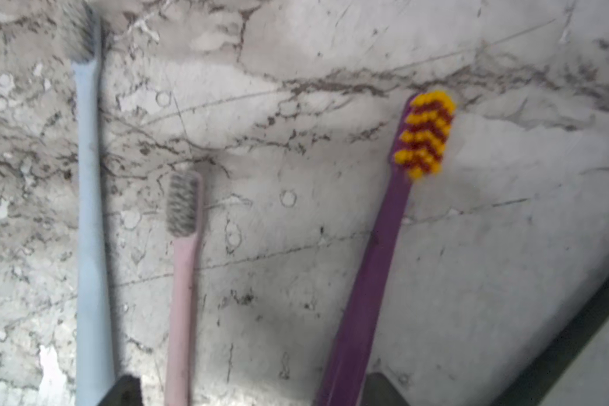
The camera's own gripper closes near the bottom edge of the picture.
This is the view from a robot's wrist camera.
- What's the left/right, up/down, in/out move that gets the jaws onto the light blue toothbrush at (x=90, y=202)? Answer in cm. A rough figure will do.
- Roughly 6 cm to the left, 2 cm up and 5 cm forward.
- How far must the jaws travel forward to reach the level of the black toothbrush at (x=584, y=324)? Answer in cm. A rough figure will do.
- 3 cm along the approach axis.
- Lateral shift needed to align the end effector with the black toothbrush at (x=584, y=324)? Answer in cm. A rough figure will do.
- That's 10 cm to the right.
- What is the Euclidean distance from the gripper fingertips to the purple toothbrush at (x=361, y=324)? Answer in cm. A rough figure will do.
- Something like 4 cm.
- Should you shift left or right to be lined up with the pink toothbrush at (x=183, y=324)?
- Pretty sure it's left.
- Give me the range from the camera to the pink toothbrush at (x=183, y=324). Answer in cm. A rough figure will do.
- The depth is 13 cm.
